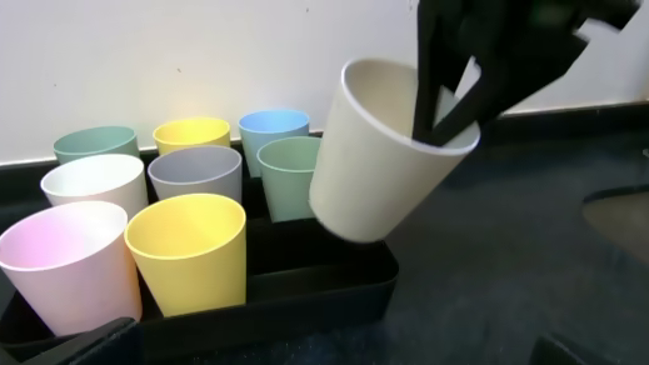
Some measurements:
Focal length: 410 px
Query: What width must the gripper clear to close on the yellow cup located at 186,233? A rough figure will do.
Result: around 6cm
Query: farther from camera: the yellow cup located at 186,233 or the black tray?
Result: the black tray
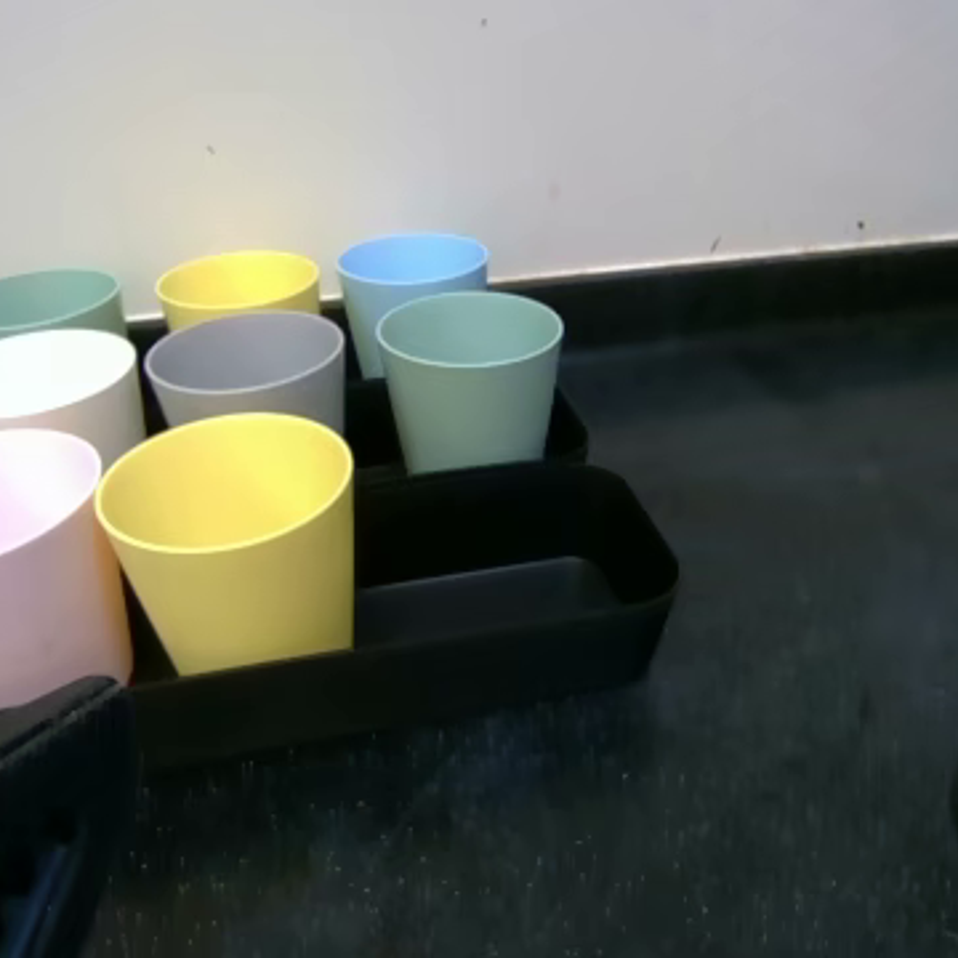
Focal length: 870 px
Query: farther from camera: the yellow cup located at 227,496 or the pink cup located at 1,610?
Result: the yellow cup
